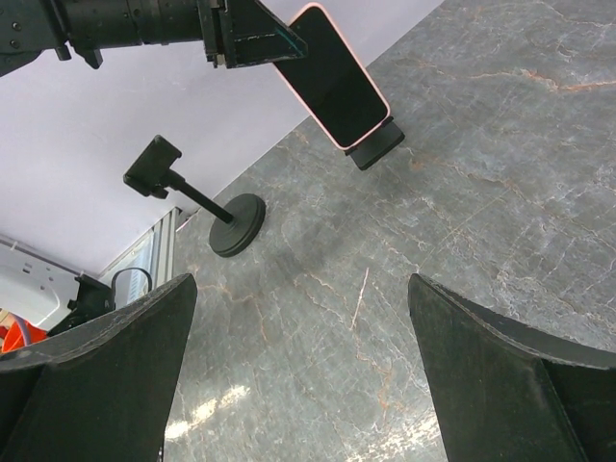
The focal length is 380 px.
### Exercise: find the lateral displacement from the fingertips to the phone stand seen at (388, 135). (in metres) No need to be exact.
right by 0.11 m

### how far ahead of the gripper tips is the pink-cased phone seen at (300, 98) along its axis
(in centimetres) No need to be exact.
32 cm

